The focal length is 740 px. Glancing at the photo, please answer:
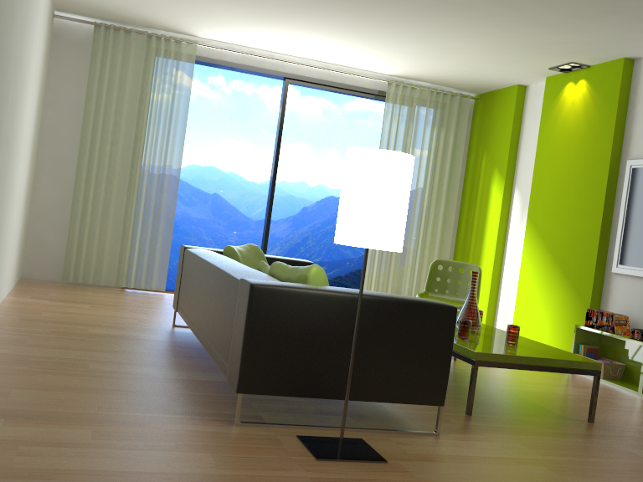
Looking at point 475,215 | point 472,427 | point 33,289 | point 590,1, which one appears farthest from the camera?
point 475,215

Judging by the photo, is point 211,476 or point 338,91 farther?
point 338,91

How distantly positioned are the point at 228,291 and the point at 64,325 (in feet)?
6.31

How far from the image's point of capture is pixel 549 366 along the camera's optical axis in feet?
13.7

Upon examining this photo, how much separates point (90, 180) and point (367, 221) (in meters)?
5.02

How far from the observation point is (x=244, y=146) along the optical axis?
14.1 m

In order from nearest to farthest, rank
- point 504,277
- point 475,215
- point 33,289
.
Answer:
point 33,289 → point 504,277 → point 475,215

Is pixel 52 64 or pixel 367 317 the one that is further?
pixel 52 64

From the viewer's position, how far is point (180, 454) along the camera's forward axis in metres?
2.75

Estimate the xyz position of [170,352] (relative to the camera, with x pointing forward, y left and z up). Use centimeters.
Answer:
(462, 94, -70)

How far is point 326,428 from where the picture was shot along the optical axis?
132 inches

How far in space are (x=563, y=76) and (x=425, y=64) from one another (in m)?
1.31

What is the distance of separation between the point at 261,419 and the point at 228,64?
5.14 m

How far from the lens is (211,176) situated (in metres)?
13.9

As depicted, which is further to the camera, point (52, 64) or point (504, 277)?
point (504, 277)

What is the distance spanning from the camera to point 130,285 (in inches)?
292

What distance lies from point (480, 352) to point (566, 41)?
3.16 m

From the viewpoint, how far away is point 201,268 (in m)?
4.56

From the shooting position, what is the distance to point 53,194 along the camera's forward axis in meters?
7.29

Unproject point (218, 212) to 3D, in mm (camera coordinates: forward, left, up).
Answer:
(14036, 1946, 533)

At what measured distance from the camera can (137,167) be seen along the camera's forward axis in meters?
7.38

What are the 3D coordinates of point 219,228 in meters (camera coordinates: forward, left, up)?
(14.05, 1.93, 0.25)

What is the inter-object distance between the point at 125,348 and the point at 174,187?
3211 millimetres
